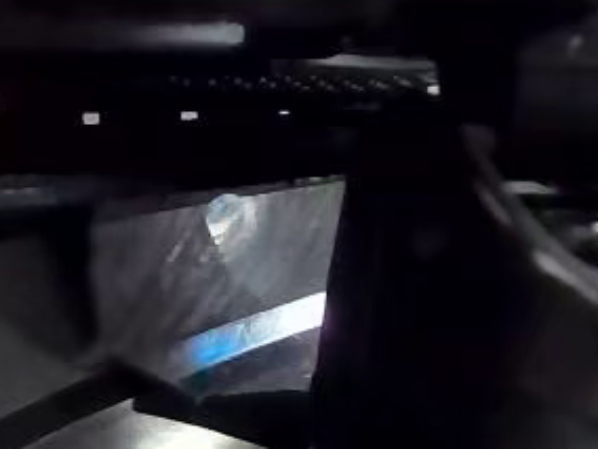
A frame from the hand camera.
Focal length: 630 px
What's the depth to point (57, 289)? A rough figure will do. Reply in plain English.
Judging by eye, point (57, 289) is 8 centimetres from the camera.

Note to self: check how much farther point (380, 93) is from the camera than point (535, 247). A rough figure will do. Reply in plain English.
Measured from the camera, point (380, 93) sits behind point (535, 247) by 3 centimetres.

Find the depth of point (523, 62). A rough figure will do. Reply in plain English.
Point (523, 62) has a depth from the camera of 5 centimetres.

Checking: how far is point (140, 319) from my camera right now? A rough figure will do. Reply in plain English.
The scene depth at point (140, 319) is 9 centimetres.

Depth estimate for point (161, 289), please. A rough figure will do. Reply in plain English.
The distance from the camera to point (161, 289) is 9 centimetres.

